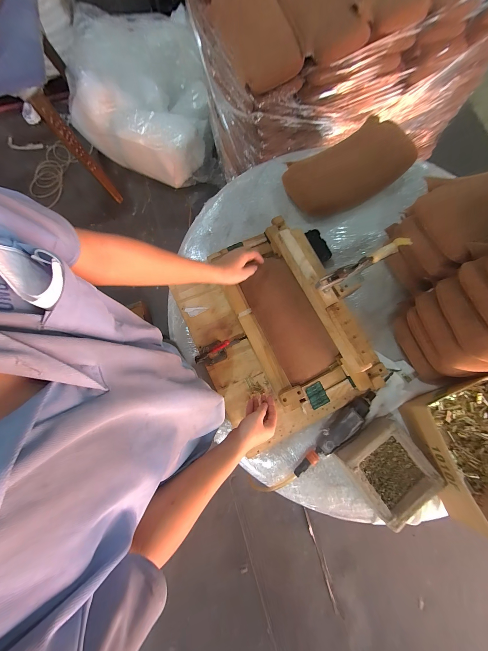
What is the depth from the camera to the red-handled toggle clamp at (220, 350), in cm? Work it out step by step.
Edge pixels: (195, 356), (245, 338)
True size across the line of sight ≈ 14.2 cm
Apparent size = sqrt((245 - 195)^2 + (356 - 338)^2) = 53 px
Focal length ≈ 240 px
Depth = focal length * true size / apparent size = 240 * 14.2 / 53 = 64.3 cm
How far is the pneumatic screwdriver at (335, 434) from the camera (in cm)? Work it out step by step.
Edge pixels: (375, 393), (294, 475)
True size across the line of sight ≈ 29.2 cm
Apparent size = sqrt((375 - 294)^2 + (475 - 393)^2) = 115 px
Depth = focal length * true size / apparent size = 240 * 29.2 / 115 = 60.9 cm
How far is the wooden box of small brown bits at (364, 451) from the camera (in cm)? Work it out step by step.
Edge pixels: (360, 433), (421, 509)
True size across the line of sight ≈ 23.2 cm
Apparent size = sqrt((421 - 360)^2 + (509 - 433)^2) = 97 px
Depth = focal length * true size / apparent size = 240 * 23.2 / 97 = 57.4 cm
